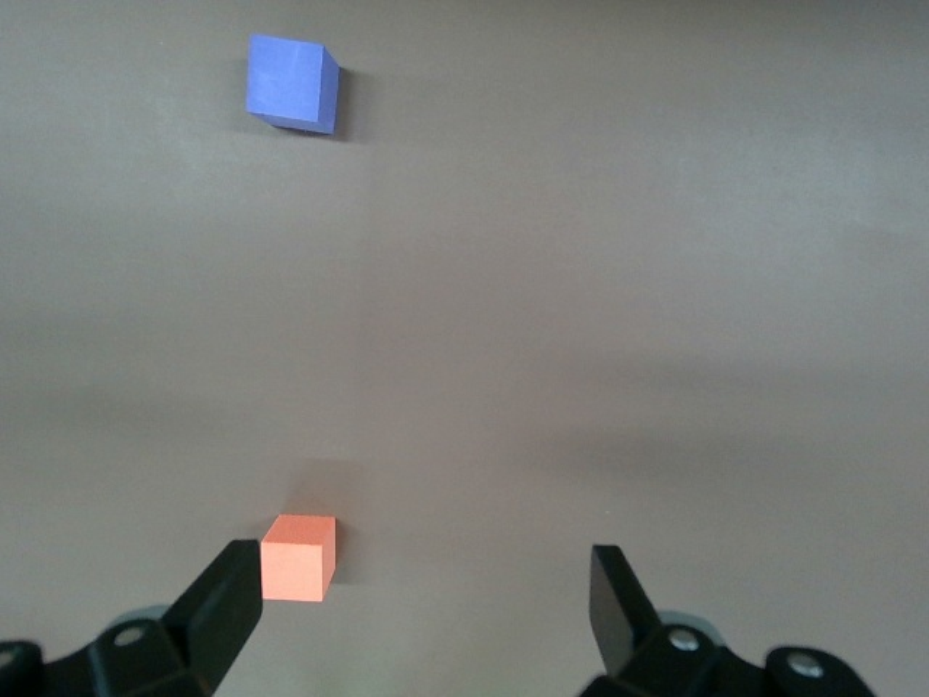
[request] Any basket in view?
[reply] nope
[request] Point to a purple block, then give the depth in meters. It may not be in the frame, in which case answer "none".
[reply] <292, 83>, 0.458m
